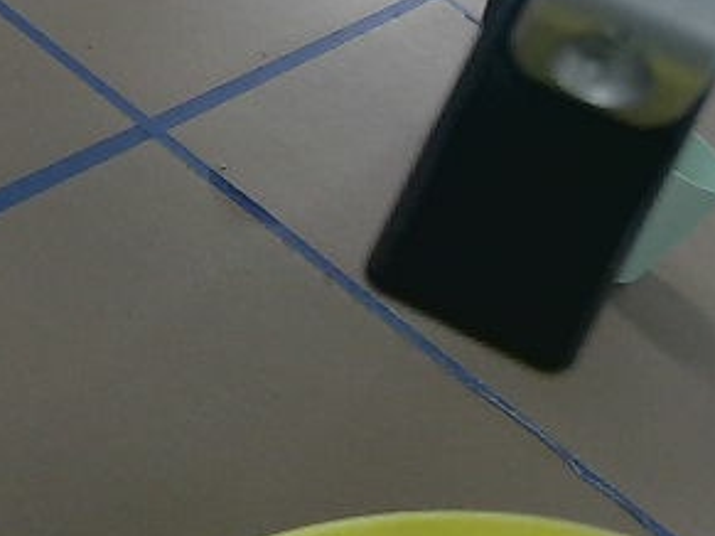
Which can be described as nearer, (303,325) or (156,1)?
(303,325)

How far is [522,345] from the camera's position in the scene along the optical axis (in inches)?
4.38

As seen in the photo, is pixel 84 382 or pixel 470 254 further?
pixel 84 382

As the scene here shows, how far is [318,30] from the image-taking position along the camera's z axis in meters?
0.714

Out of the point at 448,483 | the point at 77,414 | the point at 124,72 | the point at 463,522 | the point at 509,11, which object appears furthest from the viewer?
the point at 124,72

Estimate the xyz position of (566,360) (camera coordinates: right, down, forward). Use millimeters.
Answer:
(20, 9, 112)

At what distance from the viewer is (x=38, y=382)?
397mm

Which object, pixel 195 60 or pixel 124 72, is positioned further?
pixel 195 60

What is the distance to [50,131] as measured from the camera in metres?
0.501

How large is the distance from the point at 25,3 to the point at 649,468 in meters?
0.381

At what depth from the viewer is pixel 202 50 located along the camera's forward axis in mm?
622

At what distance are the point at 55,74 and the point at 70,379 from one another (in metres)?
0.189

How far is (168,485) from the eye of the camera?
393 millimetres

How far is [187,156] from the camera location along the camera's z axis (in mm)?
542

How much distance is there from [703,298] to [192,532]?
0.431 m

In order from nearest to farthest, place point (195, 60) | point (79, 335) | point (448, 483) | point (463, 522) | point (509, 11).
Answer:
point (509, 11), point (463, 522), point (79, 335), point (448, 483), point (195, 60)

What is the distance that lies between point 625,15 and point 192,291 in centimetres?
38.9

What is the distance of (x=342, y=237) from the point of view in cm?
55.8

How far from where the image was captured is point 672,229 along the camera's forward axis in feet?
2.057

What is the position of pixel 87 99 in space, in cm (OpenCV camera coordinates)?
(-12.7, -7.9, 53.2)

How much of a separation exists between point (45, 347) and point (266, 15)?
34.2 cm

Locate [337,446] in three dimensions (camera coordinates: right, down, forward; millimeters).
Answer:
(-8, 69, 450)

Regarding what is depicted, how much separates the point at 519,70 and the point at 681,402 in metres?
0.538
